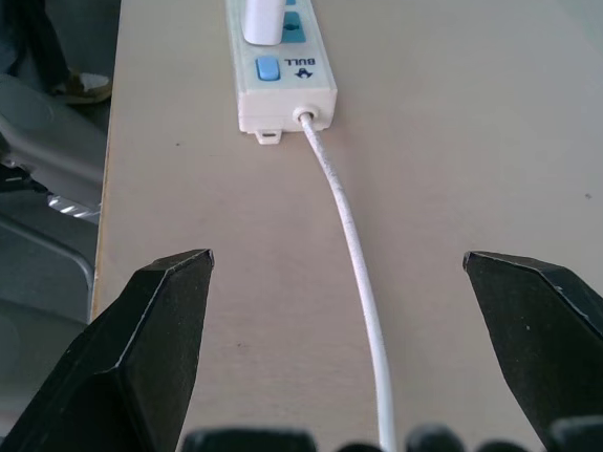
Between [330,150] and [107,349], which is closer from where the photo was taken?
[107,349]

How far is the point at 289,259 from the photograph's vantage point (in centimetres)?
24.4

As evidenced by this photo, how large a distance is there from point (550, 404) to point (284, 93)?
0.714ft

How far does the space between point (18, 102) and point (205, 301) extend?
43.2 centimetres

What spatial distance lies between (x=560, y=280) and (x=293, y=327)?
16.6 cm

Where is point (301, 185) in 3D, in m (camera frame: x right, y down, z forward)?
(0.000, -0.027, 0.274)

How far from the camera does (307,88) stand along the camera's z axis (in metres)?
0.252

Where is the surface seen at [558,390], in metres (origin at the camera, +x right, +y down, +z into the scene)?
(0.044, 0.028, 0.070)

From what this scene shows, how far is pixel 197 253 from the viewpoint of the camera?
3.73 inches

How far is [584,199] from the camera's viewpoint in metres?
0.292

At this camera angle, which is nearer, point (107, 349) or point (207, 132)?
point (107, 349)

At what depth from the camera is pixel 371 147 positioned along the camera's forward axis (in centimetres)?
30.0

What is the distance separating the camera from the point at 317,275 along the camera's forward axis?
23.9 centimetres

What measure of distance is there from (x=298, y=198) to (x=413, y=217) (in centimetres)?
7.6

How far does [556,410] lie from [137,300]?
2.90 inches

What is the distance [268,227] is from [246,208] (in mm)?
19

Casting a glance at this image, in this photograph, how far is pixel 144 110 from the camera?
291 millimetres

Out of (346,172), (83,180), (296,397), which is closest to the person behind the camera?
(296,397)

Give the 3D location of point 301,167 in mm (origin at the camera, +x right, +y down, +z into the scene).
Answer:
(0, -40, 282)

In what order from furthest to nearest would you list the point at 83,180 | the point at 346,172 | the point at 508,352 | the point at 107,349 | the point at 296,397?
the point at 83,180
the point at 346,172
the point at 296,397
the point at 508,352
the point at 107,349

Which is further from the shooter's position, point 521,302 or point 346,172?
point 346,172

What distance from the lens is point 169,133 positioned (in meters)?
0.283

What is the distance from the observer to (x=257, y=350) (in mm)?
214
